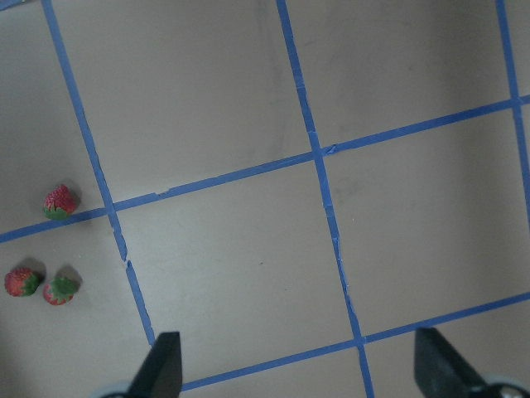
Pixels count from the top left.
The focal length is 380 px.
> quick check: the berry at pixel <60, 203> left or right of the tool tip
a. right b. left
b
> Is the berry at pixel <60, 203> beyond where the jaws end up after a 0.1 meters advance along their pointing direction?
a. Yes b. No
a
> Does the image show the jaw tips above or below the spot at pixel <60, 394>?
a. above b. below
a
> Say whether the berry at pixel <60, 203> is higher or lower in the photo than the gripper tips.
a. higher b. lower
a
